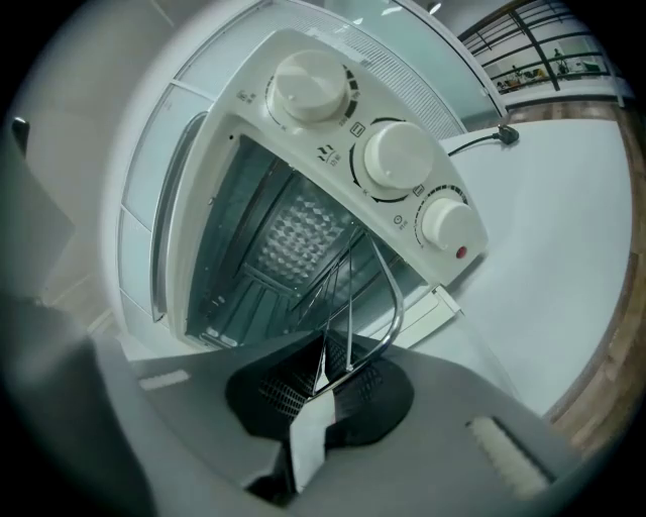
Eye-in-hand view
1. Let me know the depth of pixel (239, 317). No need to be exact.
29 cm
2. Range to pixel (197, 230)? No need to be exact.
10 cm
3. How far into the scene is pixel (448, 174), counting from the camera? No need to be exact.
8 cm
4. In three-dimensional space, how far apart are pixel (402, 137) and pixel (448, 174)? No need to be exact.
5 cm
